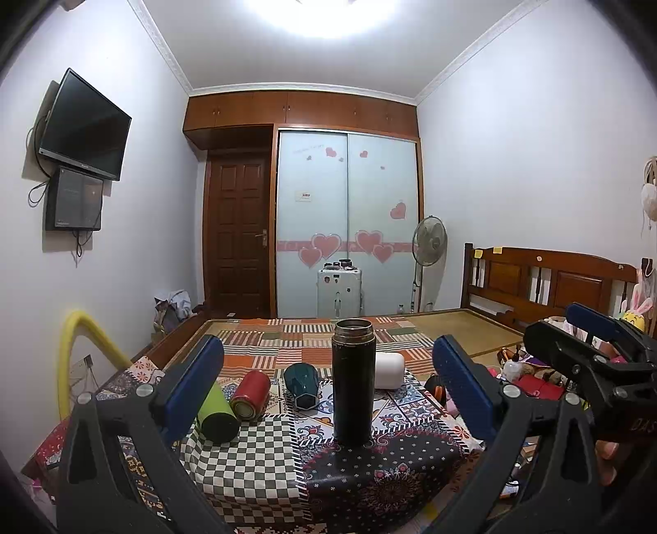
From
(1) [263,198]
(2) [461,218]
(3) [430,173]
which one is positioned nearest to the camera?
(2) [461,218]

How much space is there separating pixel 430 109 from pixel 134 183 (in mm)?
2800

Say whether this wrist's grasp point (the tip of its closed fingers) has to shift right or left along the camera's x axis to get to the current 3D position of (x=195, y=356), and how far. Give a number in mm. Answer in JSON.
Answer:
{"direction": "left", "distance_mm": 53}

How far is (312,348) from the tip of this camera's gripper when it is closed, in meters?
1.10

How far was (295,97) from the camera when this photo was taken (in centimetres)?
221.3

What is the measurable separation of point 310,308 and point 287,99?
218.8 cm

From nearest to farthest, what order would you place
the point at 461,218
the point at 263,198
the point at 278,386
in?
the point at 278,386
the point at 461,218
the point at 263,198

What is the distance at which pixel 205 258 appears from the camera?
9.417 feet

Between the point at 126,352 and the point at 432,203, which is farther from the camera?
the point at 432,203

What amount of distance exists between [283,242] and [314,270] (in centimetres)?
40.6

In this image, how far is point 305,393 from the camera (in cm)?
42.3

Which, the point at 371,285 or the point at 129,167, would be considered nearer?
the point at 129,167

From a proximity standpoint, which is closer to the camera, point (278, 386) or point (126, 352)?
point (278, 386)

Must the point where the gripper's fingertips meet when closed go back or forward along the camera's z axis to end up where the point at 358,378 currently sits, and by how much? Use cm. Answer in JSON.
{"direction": "forward", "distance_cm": 19.0}

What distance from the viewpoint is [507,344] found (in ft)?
3.44

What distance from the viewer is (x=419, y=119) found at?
240.1 centimetres

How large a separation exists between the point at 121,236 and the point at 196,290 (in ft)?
5.50

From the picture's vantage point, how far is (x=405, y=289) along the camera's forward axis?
8.479 feet

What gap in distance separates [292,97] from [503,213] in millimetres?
2255

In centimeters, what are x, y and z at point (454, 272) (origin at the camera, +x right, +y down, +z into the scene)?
(109.6, 6.6, 200.3)

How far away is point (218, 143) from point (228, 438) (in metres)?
3.08

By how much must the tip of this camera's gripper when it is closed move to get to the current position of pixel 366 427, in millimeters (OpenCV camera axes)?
(60, 218, 200)

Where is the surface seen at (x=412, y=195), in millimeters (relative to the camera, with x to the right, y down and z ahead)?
(886, -734, 2512)

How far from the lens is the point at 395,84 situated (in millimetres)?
2093

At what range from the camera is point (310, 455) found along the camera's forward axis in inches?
11.95

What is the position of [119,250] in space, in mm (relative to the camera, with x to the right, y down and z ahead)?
(-1401, -95, 1261)

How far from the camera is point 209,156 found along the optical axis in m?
2.75
